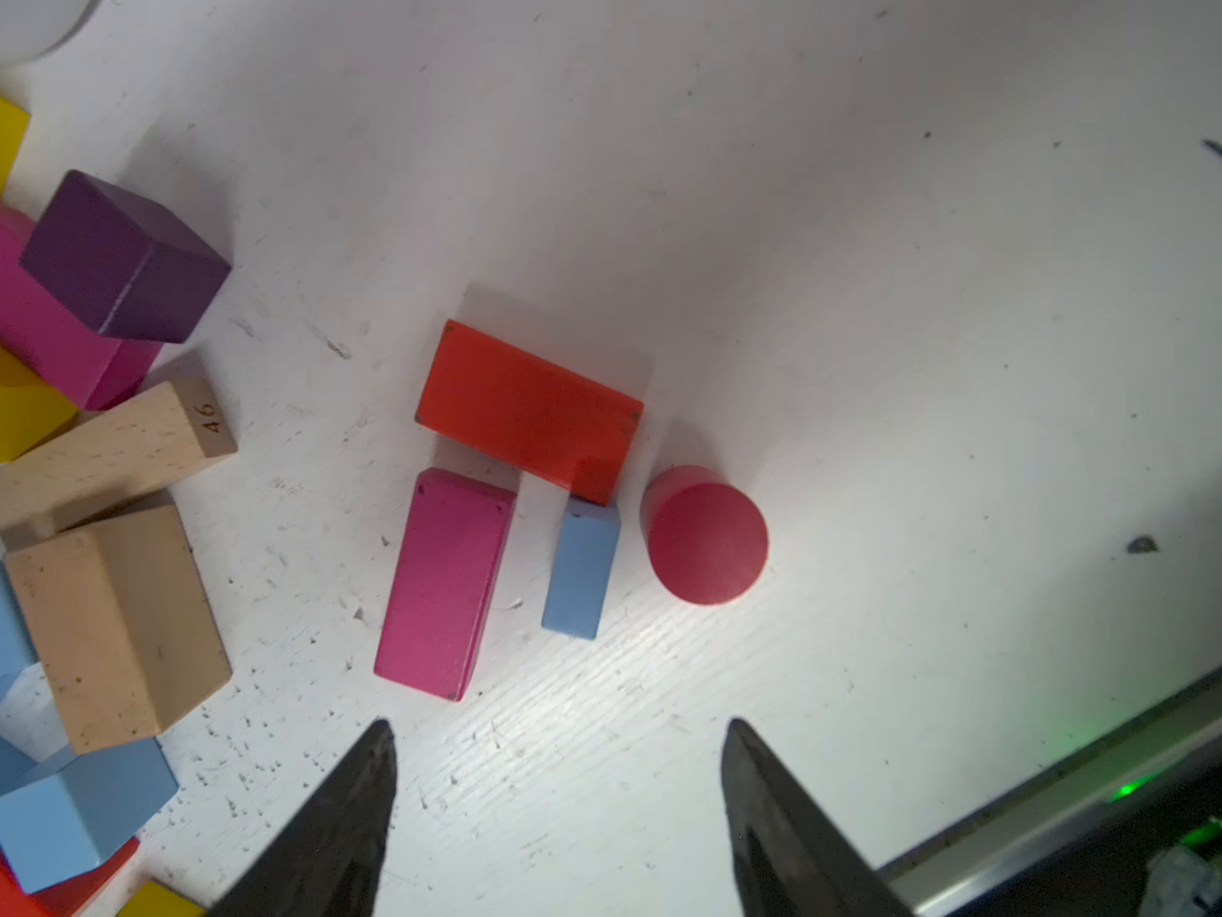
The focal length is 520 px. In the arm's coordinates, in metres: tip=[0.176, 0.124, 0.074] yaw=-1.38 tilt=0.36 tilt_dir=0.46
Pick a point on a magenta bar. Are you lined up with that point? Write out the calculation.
Magenta bar: at (444, 584)
Spot straight below the gripper: (578, 642)
Offset right in the image ≈ -0.039 m
Offset up in the image ≈ 0.009 m
Image right, in the arm's axes = (cos(yaw), sin(yaw)) = (cos(-1.38), sin(-1.38)) = (0.190, -0.982)
Image up, in the arm's axes = (-sin(yaw), cos(yaw)) = (0.982, 0.190)
Move = offset right · image right + offset up · image up = -0.039 · (0.190, -0.982) + 0.009 · (0.982, 0.190) = (0.001, 0.040) m
New position = tip + move = (0.176, 0.124) + (0.001, 0.040) = (0.177, 0.164) m
Length of the move = √(0.001² + 0.040²) = 0.040 m
Lined up (within 0.02 m)? 0.040 ≥ 0.02, so no
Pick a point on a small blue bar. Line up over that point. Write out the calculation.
Small blue bar: at (582, 567)
Spot straight below the gripper: (578, 642)
Offset right in the image ≈ 0.002 m
Offset up in the image ≈ 0.019 m
Image right, in the arm's axes = (cos(yaw), sin(yaw)) = (cos(-1.38), sin(-1.38)) = (0.190, -0.982)
Image up, in the arm's axes = (-sin(yaw), cos(yaw)) = (0.982, 0.190)
Move = offset right · image right + offset up · image up = 0.002 · (0.190, -0.982) + 0.019 · (0.982, 0.190) = (0.019, 0.002) m
New position = tip + move = (0.176, 0.124) + (0.019, 0.002) = (0.195, 0.126) m
Length of the move = √(0.019² + 0.002²) = 0.019 m
Lined up before the move (within 0.02 m)? 0.019 < 0.02, so yes
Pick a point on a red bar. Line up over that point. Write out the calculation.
Red bar: at (528, 409)
Spot straight below the gripper: (578, 642)
Offset right in the image ≈ -0.015 m
Offset up in the image ≈ 0.056 m
Image right, in the arm's axes = (cos(yaw), sin(yaw)) = (cos(-1.38), sin(-1.38)) = (0.190, -0.982)
Image up, in the arm's axes = (-sin(yaw), cos(yaw)) = (0.982, 0.190)
Move = offset right · image right + offset up · image up = -0.015 · (0.190, -0.982) + 0.056 · (0.982, 0.190) = (0.052, 0.025) m
New position = tip + move = (0.176, 0.124) + (0.052, 0.025) = (0.228, 0.149) m
Length of the move = √(0.052² + 0.025²) = 0.058 m
Lined up before the move (within 0.02 m)? 0.058 ≥ 0.02, so no
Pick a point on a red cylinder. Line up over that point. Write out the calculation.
Red cylinder: at (704, 541)
Spot straight below the gripper: (578, 642)
Offset right in the image ≈ 0.032 m
Offset up in the image ≈ 0.026 m
Image right, in the arm's axes = (cos(yaw), sin(yaw)) = (cos(-1.38), sin(-1.38)) = (0.190, -0.982)
Image up, in the arm's axes = (-sin(yaw), cos(yaw)) = (0.982, 0.190)
Move = offset right · image right + offset up · image up = 0.032 · (0.190, -0.982) + 0.026 · (0.982, 0.190) = (0.032, -0.026) m
New position = tip + move = (0.176, 0.124) + (0.032, -0.026) = (0.208, 0.098) m
Length of the move = √(0.032² + (-0.026)²) = 0.041 m
Lined up before the move (within 0.02 m)? 0.041 ≥ 0.02, so no
